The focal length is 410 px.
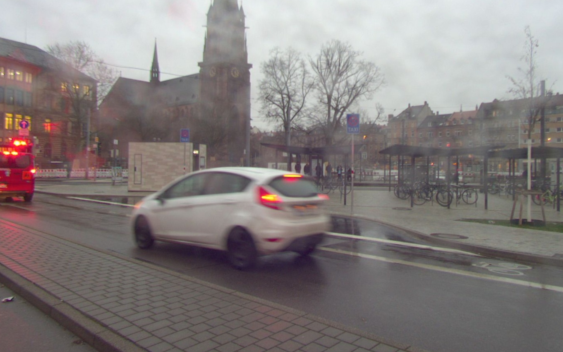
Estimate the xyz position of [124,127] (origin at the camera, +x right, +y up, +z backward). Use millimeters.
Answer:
(-26502, 8103, -70717)

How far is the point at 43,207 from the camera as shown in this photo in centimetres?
1586

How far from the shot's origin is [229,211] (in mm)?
5988

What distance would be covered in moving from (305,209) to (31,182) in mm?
15846

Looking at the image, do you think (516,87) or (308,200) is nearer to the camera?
(308,200)

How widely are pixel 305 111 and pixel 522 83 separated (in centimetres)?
4737

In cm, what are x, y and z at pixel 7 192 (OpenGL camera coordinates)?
(-1078, -60, -1683)

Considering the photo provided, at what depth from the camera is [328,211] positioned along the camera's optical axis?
5846mm

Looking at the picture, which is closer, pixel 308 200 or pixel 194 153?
pixel 308 200

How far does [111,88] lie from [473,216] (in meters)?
66.7

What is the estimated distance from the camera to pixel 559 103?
11455 mm

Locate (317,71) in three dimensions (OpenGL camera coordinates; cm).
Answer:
(577, 1590, -6345)

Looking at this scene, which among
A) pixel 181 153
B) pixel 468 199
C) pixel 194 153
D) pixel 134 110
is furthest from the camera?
pixel 134 110

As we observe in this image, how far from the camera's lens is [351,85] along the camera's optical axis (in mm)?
64378

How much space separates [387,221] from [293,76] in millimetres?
60349

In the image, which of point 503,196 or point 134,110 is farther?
point 134,110

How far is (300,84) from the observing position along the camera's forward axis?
220 ft

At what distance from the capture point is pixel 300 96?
6833cm

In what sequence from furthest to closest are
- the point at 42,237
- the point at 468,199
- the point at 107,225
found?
the point at 468,199 > the point at 107,225 > the point at 42,237

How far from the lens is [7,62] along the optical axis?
242 ft

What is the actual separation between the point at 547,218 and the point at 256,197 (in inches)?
507

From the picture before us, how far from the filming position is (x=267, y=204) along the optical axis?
560 centimetres

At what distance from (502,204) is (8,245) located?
18.5m
